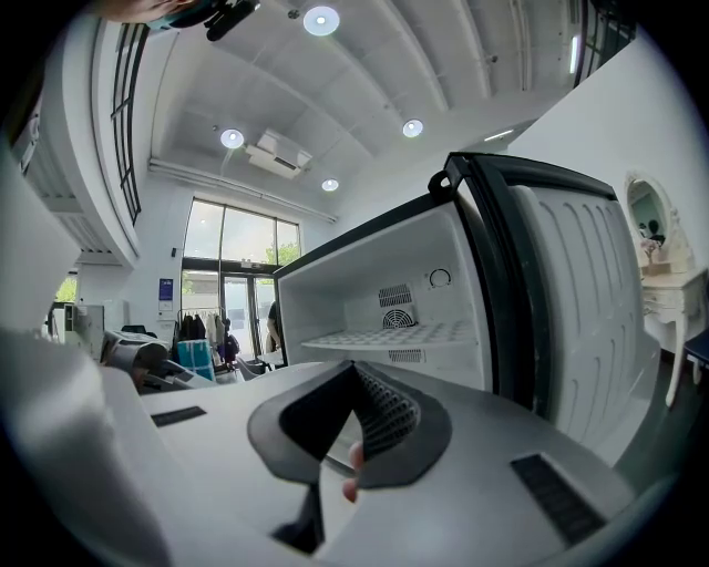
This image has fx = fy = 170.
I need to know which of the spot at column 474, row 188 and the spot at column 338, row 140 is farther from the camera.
The spot at column 338, row 140, I'd say.
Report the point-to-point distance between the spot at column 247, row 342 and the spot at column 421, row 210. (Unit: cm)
My estimate is 452.3 cm.
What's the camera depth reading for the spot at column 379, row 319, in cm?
I'd estimate 43.8 cm.
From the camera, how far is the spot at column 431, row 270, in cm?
Close to 35.7 cm.
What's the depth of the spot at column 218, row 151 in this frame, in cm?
Its depth is about 292.1 cm.
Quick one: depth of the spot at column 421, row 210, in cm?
17.7 cm from the camera.
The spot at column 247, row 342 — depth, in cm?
It's 347.9 cm away.
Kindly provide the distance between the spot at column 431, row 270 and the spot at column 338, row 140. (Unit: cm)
About 518.9 cm.
